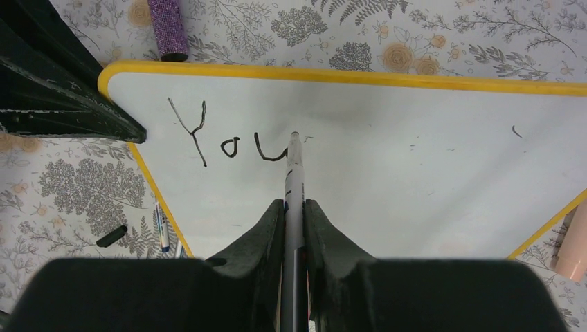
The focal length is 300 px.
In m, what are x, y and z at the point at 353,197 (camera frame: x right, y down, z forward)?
(0.048, 0.024, 0.252)

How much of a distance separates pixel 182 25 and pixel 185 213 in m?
0.259

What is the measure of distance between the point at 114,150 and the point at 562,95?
1.549 feet

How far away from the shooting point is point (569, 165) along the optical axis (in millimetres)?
207

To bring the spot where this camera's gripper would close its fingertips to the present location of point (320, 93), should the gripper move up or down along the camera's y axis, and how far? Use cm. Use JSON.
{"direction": "up", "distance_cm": 6.4}

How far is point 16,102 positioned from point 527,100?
304 mm

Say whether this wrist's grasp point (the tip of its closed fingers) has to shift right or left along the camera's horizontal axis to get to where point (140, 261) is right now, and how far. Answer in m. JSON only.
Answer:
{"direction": "left", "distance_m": 0.017}

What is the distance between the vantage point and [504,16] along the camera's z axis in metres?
0.388

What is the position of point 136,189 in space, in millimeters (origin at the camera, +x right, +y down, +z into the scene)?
(-221, 27, 410)

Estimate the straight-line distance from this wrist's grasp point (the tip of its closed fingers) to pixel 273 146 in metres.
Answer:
0.078

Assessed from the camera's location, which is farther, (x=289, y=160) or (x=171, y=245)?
(x=171, y=245)

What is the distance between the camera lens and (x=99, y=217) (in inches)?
16.21

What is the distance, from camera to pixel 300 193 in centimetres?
14.3

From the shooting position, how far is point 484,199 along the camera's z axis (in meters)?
0.239

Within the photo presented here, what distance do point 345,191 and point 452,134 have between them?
9.1 cm

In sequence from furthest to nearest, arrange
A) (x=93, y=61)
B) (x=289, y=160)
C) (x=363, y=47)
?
(x=363, y=47), (x=93, y=61), (x=289, y=160)

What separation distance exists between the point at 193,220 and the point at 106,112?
0.139m

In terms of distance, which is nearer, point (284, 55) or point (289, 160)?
point (289, 160)

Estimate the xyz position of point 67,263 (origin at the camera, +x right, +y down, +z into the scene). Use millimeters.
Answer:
(-26, 11, 34)

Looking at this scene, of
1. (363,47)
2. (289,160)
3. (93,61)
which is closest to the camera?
(289,160)

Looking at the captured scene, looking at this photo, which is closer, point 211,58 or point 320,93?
point 320,93

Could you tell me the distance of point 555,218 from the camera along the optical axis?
0.250 metres

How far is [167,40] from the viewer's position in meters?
0.376

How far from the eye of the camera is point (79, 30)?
420 mm

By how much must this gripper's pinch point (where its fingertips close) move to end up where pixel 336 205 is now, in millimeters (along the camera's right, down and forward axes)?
(35, 13, 112)

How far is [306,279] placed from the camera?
101 mm
